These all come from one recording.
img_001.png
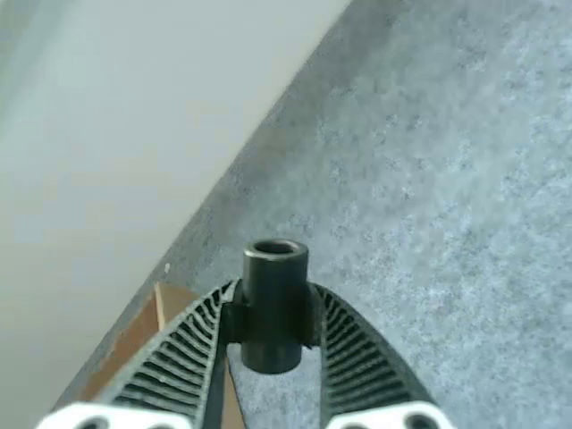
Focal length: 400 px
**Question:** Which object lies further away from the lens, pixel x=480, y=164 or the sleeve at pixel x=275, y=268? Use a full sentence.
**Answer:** Of the pair pixel x=480, y=164 and the sleeve at pixel x=275, y=268, the one farther out is pixel x=480, y=164.

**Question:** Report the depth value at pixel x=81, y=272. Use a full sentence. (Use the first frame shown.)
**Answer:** Pixel x=81, y=272 appears at a camera distance of 0.466 m.

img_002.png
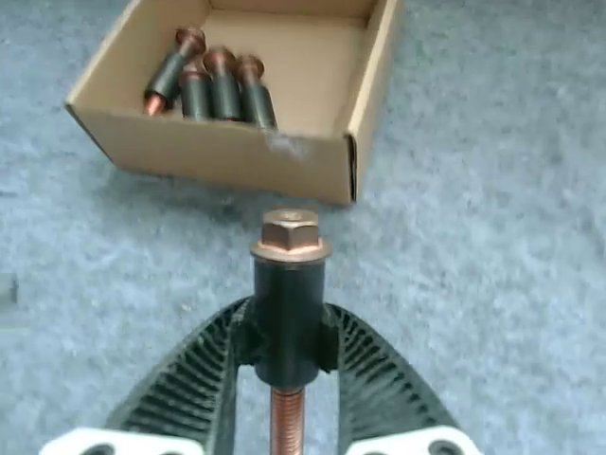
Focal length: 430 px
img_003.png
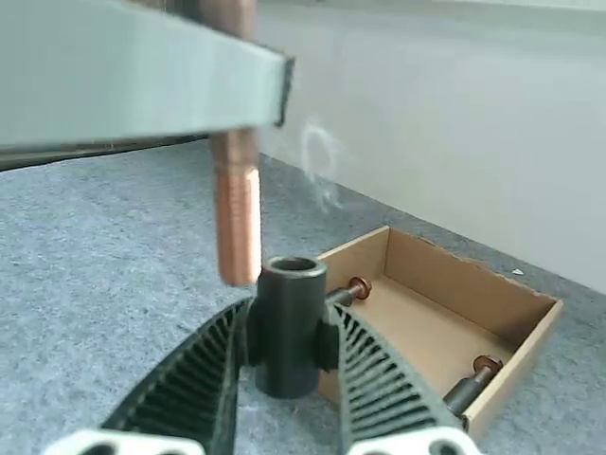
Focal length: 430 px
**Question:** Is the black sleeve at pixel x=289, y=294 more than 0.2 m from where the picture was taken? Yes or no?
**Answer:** No.

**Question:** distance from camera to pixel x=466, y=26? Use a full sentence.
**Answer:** Pixel x=466, y=26 sits 0.436 m from the camera.

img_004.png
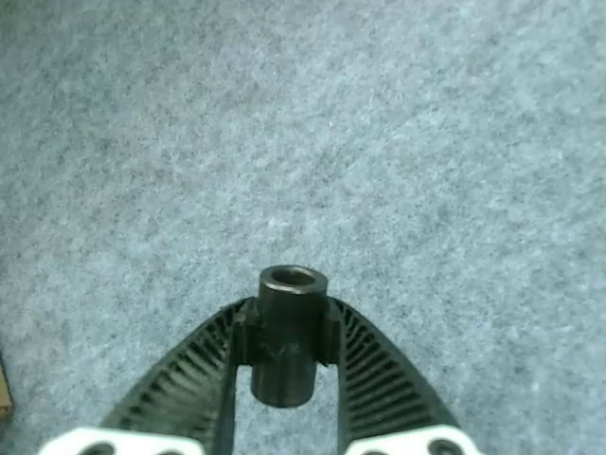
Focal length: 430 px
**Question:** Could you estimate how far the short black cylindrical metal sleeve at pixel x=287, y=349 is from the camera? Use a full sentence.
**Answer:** By my estimate, the short black cylindrical metal sleeve at pixel x=287, y=349 is 0.110 m from the camera.

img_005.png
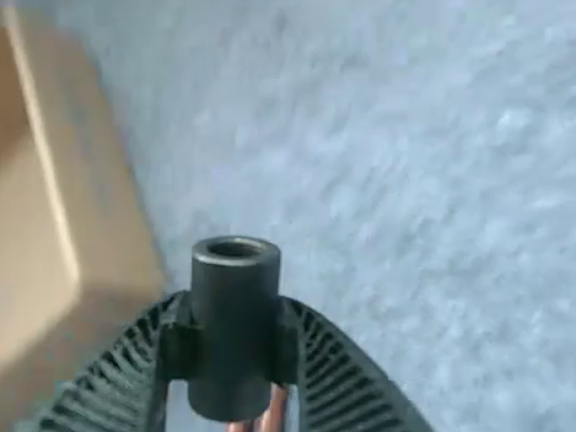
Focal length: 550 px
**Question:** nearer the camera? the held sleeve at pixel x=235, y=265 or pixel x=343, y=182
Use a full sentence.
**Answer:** Looking at the held sleeve at pixel x=235, y=265 and pixel x=343, y=182, the camera sits closer to the held sleeve at pixel x=235, y=265.

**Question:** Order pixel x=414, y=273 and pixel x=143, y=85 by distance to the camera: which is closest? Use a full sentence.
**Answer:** Of pixel x=414, y=273 and pixel x=143, y=85, the camera is closer to pixel x=414, y=273.

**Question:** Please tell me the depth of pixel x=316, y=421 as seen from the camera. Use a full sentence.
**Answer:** In this image, the depth of pixel x=316, y=421 is roughly 0.088 m.

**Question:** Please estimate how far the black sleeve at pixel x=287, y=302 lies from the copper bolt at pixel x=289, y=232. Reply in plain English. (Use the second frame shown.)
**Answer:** Straight-line distance, the black sleeve at pixel x=287, y=302 to the copper bolt at pixel x=289, y=232: 0.018 m.

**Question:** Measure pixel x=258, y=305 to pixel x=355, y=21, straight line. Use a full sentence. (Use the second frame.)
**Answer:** The estimated distance from pixel x=355, y=21 to pixel x=258, y=305 is 0.244 m.

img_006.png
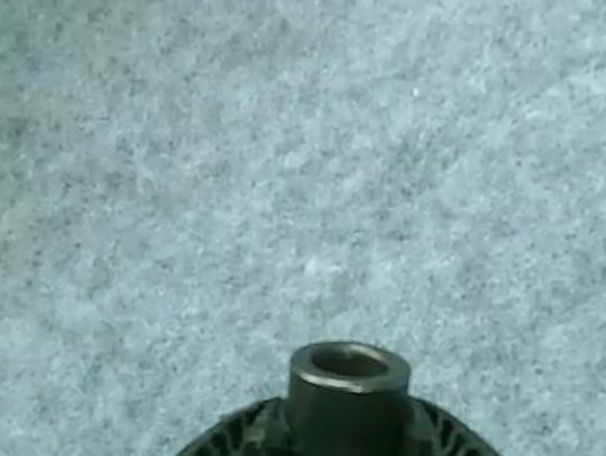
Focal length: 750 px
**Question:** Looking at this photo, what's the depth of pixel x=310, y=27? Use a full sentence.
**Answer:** The estimated depth of pixel x=310, y=27 from the camera is 0.195 m.

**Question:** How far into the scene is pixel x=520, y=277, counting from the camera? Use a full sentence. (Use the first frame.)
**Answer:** The camera sees pixel x=520, y=277 at a depth of 0.171 m.

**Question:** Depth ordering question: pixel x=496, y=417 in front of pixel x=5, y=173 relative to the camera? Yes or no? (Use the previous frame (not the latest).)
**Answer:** Yes.

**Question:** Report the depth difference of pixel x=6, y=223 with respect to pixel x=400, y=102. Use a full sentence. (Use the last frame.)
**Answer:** Relative to pixel x=400, y=102, pixel x=6, y=223 is further back by 0.043 m.

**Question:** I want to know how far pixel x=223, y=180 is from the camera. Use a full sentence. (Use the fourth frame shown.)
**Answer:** The distance between the camera and pixel x=223, y=180 comes out to 0.188 m.

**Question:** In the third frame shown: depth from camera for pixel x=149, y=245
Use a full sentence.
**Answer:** The estimated depth of pixel x=149, y=245 from the camera is 0.420 m.

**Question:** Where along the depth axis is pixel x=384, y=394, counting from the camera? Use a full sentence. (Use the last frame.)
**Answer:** The depth of pixel x=384, y=394 is 0.106 m.

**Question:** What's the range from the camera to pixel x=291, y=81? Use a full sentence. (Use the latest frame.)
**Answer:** The z-distance from the camera to pixel x=291, y=81 is 0.193 m.

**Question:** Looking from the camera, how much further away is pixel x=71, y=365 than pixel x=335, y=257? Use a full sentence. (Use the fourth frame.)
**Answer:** The depth of pixel x=71, y=365 minus the depth of pixel x=335, y=257 comes out to 0.031 m.

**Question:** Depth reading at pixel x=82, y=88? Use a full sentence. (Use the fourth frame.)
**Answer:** From the lens, pixel x=82, y=88 is about 0.231 m away.

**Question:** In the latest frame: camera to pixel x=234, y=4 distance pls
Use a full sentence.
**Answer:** The distance between the camera and pixel x=234, y=4 comes out to 0.207 m.

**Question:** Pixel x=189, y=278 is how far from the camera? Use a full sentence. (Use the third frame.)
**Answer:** The z-distance from the camera to pixel x=189, y=278 is 0.377 m.

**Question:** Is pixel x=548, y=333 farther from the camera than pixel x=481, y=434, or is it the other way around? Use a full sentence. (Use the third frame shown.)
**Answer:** Ranking pixel x=548, y=333 and pixel x=481, y=434 by depth, the farther comes out as pixel x=548, y=333.

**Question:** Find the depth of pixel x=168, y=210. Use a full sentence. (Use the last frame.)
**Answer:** Pixel x=168, y=210 is at a depth of 0.198 m.

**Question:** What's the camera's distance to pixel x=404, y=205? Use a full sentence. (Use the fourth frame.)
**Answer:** Pixel x=404, y=205 sits 0.159 m from the camera.

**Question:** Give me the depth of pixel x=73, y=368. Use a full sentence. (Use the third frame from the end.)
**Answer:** Pixel x=73, y=368 is at a depth of 0.194 m.

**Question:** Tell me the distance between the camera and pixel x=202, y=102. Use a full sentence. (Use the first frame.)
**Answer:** The z-distance from the camera to pixel x=202, y=102 is 0.412 m.

